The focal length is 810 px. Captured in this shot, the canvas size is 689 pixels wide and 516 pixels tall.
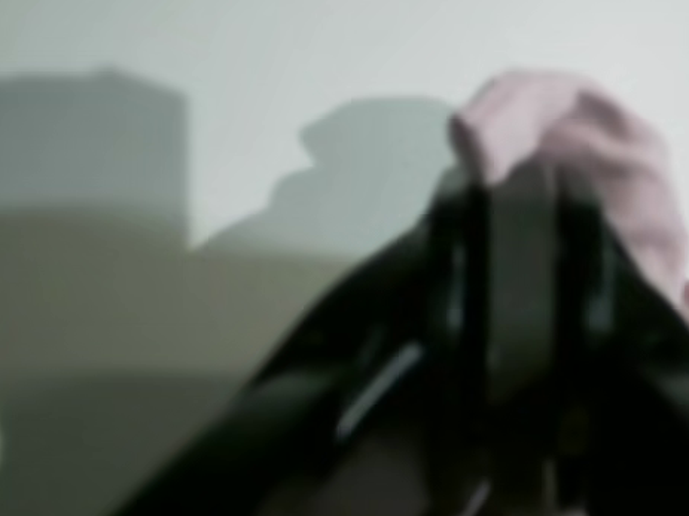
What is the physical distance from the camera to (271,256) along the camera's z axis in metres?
0.17

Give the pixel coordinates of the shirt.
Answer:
(569, 140)

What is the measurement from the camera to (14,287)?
6.44 inches

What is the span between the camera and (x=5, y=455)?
154mm

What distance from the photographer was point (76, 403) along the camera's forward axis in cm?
15.7

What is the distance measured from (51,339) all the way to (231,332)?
32 mm

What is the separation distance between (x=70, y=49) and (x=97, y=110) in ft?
0.05

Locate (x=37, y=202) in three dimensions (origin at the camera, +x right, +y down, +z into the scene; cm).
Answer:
(-5.6, -1.0, 16.8)

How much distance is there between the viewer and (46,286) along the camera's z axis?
163 mm

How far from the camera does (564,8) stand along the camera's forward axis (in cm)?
18.4

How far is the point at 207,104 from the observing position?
175 millimetres

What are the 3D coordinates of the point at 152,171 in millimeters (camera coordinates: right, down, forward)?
(-36, -17, 170)

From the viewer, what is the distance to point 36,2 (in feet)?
0.59

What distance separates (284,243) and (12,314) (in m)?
0.05
